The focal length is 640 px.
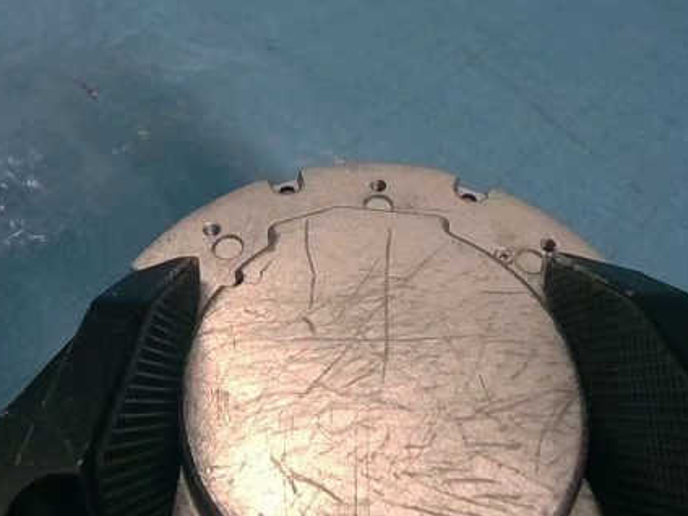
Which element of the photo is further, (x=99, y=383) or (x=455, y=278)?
(x=455, y=278)

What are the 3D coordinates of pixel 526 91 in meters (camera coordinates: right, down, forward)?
(0.055, -0.051, 0.196)

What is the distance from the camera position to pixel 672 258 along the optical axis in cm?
16.4

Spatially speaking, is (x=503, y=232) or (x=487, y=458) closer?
(x=487, y=458)

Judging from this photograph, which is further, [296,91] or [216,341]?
[296,91]

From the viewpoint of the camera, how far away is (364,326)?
9.4 cm

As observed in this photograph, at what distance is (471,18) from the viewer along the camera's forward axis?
0.707 feet

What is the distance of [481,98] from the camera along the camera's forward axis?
0.633 ft

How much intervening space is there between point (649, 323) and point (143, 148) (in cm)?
13.9

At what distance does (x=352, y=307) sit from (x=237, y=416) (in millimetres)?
23

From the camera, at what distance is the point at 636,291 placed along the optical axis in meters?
0.082

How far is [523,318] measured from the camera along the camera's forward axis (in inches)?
3.77

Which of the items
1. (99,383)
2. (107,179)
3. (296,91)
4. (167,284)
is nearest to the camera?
(99,383)

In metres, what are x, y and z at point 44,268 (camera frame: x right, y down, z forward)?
(-0.072, 0.003, 0.151)

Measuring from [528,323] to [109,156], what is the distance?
125 mm

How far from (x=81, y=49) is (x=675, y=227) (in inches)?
7.13

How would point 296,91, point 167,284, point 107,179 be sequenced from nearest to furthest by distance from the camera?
point 167,284, point 107,179, point 296,91

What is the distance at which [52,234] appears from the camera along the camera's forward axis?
157mm

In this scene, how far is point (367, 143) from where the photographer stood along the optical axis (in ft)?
0.592

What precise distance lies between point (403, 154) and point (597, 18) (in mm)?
97

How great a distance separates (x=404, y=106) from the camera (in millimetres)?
190

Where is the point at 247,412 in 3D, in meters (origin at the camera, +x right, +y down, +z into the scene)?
(-0.013, 0.020, 0.087)
